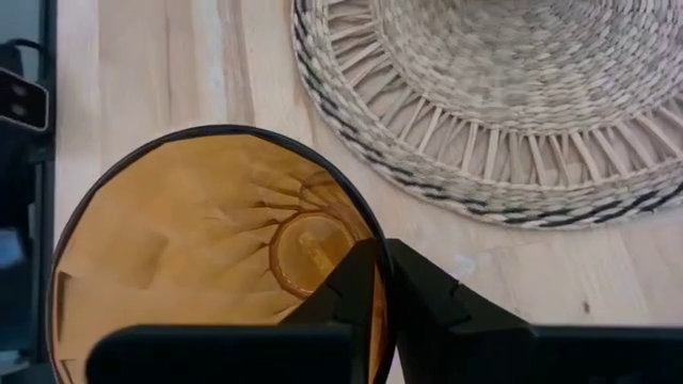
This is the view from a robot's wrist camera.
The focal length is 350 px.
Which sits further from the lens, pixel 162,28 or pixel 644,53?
pixel 162,28
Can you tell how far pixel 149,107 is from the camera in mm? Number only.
298
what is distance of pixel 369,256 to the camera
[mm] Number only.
89
